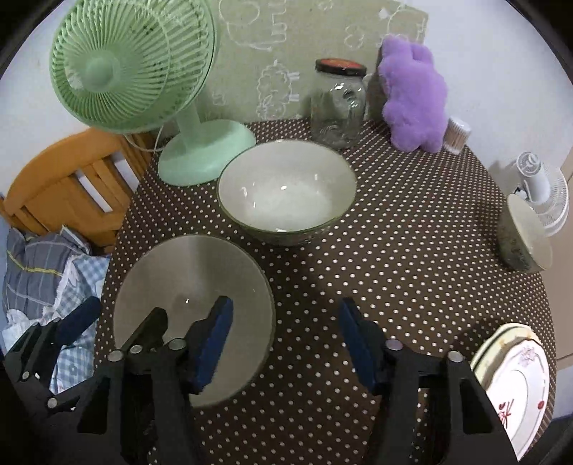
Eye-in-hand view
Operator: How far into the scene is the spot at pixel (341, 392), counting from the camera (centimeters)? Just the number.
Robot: 15.6
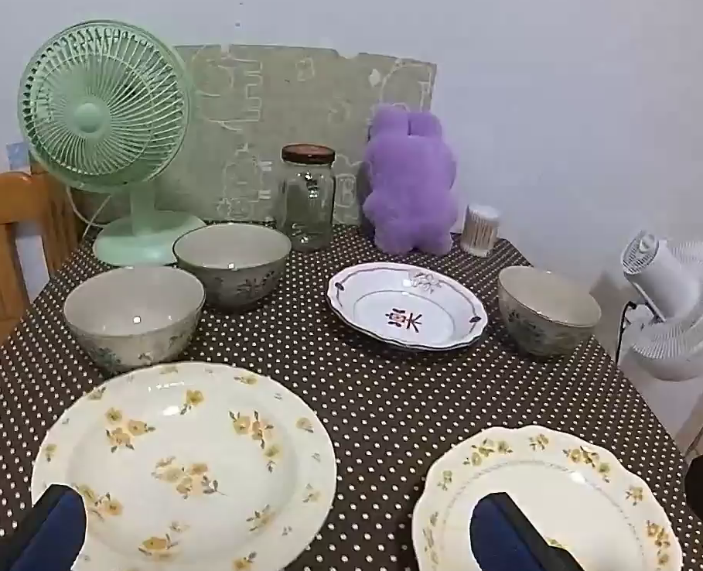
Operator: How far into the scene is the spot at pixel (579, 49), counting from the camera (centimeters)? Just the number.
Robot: 69.1
